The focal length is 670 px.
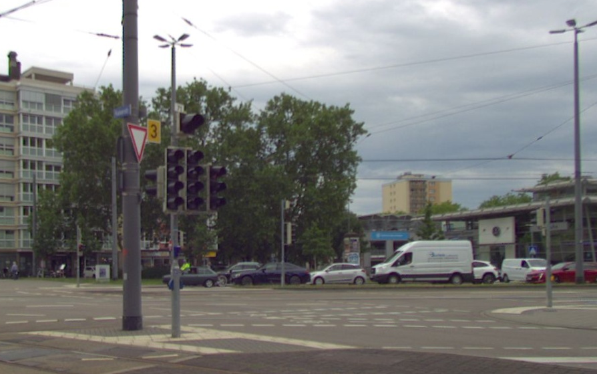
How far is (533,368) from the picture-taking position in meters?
8.54

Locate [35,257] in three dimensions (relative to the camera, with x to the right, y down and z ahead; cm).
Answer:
(-2604, 657, 6290)

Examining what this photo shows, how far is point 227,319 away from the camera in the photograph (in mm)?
15918

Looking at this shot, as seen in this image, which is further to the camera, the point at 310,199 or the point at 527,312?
the point at 310,199

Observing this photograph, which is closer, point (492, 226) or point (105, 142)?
point (105, 142)

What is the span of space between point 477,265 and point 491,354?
3211 cm

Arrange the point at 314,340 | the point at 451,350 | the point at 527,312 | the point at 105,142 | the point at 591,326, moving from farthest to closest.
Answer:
the point at 105,142, the point at 527,312, the point at 591,326, the point at 314,340, the point at 451,350

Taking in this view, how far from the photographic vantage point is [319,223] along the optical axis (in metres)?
70.2

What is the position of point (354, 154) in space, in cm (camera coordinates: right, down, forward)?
(567, -334, 7423)

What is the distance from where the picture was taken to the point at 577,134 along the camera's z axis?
1619 inches

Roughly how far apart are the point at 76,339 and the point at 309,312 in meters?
9.26

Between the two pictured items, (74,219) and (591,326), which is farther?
(74,219)

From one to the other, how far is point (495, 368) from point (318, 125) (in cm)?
6066

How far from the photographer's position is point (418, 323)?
1672 centimetres

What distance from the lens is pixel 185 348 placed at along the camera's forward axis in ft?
33.8

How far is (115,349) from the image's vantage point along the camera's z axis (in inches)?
405

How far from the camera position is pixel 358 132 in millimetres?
71209

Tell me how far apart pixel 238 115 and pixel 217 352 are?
59.4 meters

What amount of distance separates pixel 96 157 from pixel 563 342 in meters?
54.8

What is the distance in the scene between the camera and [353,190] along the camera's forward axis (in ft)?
222

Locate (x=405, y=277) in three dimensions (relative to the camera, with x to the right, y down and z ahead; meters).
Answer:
(6.08, 5.20, 40.66)

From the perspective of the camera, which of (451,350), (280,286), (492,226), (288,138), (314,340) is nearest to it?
(451,350)

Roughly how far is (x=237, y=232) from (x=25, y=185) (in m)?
25.8
